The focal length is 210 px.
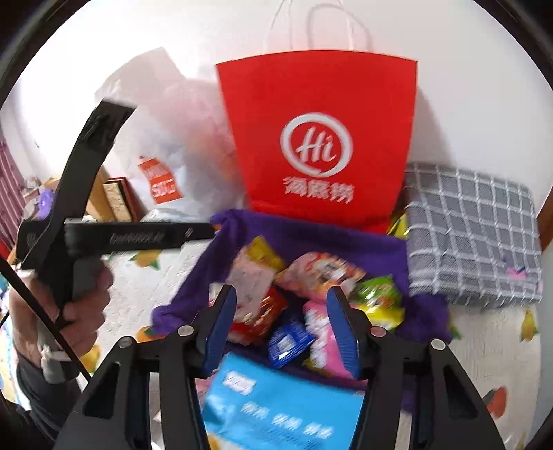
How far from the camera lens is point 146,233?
11.6 cm

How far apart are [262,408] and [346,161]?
27.5 cm

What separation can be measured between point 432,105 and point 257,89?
0.271m

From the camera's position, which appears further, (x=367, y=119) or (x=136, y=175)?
(x=136, y=175)

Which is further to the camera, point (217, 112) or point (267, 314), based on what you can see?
point (217, 112)

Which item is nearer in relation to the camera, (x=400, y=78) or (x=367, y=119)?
(x=400, y=78)

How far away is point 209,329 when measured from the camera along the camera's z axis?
78 mm

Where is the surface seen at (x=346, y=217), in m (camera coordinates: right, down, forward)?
(0.097, -0.027, 0.301)

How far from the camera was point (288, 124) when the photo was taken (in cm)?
22.6

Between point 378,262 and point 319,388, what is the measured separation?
0.650ft

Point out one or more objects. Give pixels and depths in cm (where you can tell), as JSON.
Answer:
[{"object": "folded grey checked towel", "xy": [474, 235]}, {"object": "red paper bag", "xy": [321, 138], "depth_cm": 22.6}, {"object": "purple cloth", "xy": [311, 239], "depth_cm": 32.4}, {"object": "light blue packet", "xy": [283, 408], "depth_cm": 13.7}]

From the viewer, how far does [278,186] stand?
0.306 m

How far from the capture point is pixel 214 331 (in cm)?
7.9

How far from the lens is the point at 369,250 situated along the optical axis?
11.59 inches

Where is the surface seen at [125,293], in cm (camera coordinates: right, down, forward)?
(-27.6, 10.4, 29.7)

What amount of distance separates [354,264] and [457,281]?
0.499 feet

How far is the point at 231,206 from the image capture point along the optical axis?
37.0 cm

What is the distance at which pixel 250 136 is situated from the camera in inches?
10.00
